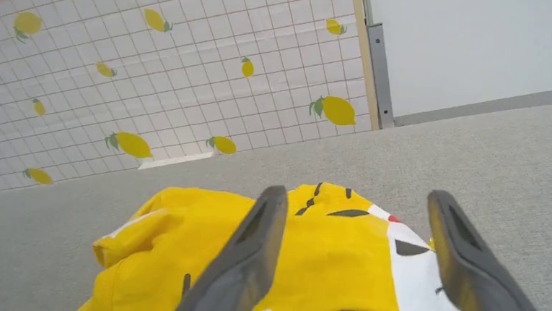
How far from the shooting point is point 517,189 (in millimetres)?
256

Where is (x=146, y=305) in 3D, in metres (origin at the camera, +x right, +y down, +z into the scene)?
(-0.069, 0.081, 0.205)

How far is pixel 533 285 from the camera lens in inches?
7.13

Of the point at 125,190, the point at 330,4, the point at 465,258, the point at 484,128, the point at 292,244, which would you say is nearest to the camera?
the point at 465,258

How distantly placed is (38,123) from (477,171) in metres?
1.154

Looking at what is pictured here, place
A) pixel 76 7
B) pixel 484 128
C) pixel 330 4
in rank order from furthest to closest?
pixel 76 7, pixel 330 4, pixel 484 128

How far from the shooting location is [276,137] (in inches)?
38.98

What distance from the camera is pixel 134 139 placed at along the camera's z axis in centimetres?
107.3

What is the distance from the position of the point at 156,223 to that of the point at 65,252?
0.173 metres

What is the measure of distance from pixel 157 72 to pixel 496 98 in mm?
962

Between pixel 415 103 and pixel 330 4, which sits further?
pixel 415 103

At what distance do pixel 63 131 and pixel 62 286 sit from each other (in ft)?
2.961

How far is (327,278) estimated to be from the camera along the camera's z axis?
0.153 m

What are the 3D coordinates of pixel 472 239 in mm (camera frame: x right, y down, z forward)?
(48, 21, 80)

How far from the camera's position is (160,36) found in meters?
0.916

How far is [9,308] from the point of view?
1.017 ft

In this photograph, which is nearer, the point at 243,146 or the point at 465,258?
the point at 465,258

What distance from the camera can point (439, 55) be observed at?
96.6 centimetres

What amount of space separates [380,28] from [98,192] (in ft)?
2.586

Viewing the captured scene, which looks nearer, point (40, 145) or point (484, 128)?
point (484, 128)

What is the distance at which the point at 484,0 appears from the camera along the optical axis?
87.6 cm

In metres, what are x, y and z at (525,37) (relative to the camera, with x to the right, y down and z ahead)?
(0.702, -0.338, 0.899)

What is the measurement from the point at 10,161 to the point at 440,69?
129.8cm
